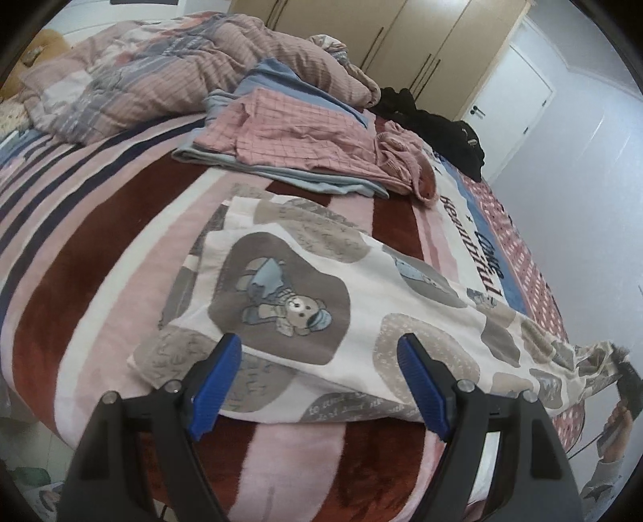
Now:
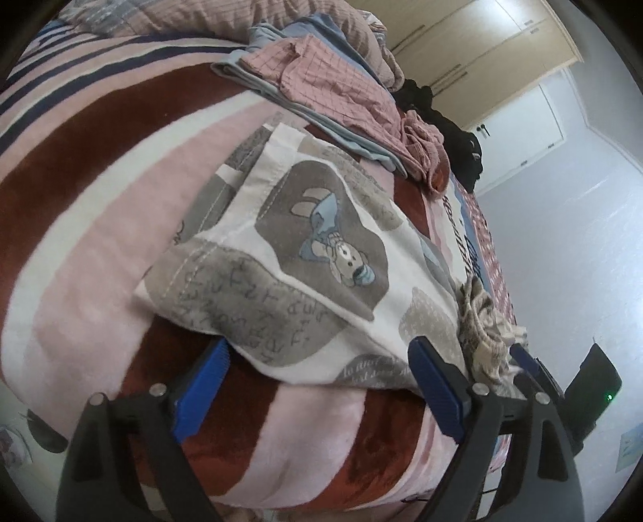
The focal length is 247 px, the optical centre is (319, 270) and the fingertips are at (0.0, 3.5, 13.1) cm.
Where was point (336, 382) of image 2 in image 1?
[303, 420]
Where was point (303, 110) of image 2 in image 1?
[263, 170]
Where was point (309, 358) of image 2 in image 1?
[273, 402]
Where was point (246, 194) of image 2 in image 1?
[202, 281]
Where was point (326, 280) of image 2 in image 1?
[269, 338]
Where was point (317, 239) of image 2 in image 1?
[264, 302]
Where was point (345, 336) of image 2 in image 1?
[301, 381]
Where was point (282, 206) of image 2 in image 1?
[230, 284]
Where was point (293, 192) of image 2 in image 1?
[238, 268]
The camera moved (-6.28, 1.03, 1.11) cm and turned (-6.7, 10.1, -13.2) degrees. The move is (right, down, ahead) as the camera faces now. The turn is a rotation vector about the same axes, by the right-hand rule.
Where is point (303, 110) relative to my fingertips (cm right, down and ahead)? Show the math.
Same point in image 1: (263, 170)
Lens distortion: noticeable, but triangulation still works here
With the camera's turn undone = (263, 170) rotated by (6.7, -10.1, 13.2) degrees = (242, 111)
Shift in x = 242 - 303 = -61 px
Pixels from centre = 242 - 319 = -77 px
Depth = (focal length * move right - pixels from centre * move ahead) / shift = (247 * (-6.28) - (-77) * 1.11) / (-61) = (-1551.16 - (-85.47)) / (-61) = -1465.69 / (-61) = 24.0 cm
Right of the camera ~ -1.9 cm
Down from the camera ~ -18.4 cm
Offset = (right, down, depth) - fingertips = (-1.9, -18.4, 24.0) - (0.0, 3.5, 13.1) = (-1.9, -21.9, 10.9) cm
Between the fingers? no
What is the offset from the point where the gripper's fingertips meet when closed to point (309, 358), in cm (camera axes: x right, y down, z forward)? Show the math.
Same point in image 1: (273, 402)
Lens distortion: too large to triangulate
Depth ~ 11.8 cm
Right of the camera ~ -0.5 cm
Down from the camera ~ 4.4 cm
Offset = (right, down, depth) - fingertips = (-0.5, 4.4, 11.8) - (0.0, 3.5, 13.1) = (-0.5, 0.9, -1.3) cm
Between the fingers? yes
